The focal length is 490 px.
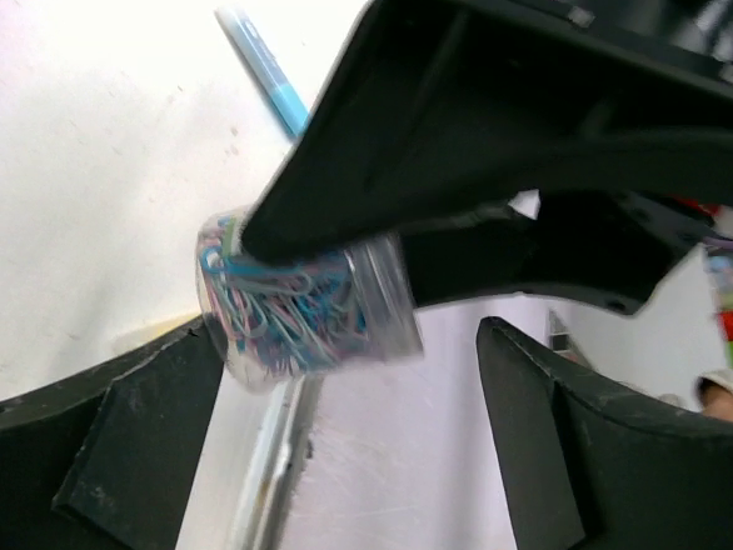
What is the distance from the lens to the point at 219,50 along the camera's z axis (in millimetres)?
376

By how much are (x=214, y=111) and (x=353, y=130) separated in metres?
0.27

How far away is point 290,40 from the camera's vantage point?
448 mm

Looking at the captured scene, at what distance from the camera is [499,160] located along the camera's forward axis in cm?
10.8

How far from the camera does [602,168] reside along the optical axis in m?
0.10

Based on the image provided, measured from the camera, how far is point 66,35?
283 millimetres

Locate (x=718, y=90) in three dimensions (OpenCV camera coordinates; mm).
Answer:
(68, -36, 93)

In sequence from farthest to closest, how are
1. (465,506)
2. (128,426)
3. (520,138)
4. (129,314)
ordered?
1. (465,506)
2. (129,314)
3. (520,138)
4. (128,426)

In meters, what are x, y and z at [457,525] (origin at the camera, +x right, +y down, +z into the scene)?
(0.093, 0.256, 0.501)

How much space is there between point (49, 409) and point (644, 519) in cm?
8.8

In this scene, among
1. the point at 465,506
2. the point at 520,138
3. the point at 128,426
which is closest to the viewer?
the point at 128,426

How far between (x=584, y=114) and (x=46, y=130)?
0.28 meters

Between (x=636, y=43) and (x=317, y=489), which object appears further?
(x=317, y=489)

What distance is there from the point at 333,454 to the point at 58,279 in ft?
0.75

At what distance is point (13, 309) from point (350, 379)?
248 millimetres

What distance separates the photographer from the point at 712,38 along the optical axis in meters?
0.14

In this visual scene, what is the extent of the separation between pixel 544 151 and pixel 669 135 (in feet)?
0.08

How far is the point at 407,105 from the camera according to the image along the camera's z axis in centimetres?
12.4

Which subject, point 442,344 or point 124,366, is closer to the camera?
point 124,366

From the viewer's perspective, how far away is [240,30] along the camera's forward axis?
0.39 meters

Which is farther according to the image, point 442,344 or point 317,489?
point 442,344

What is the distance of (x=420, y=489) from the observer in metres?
0.46

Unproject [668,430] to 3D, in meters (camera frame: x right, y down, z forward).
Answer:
(0.038, 0.020, 0.062)
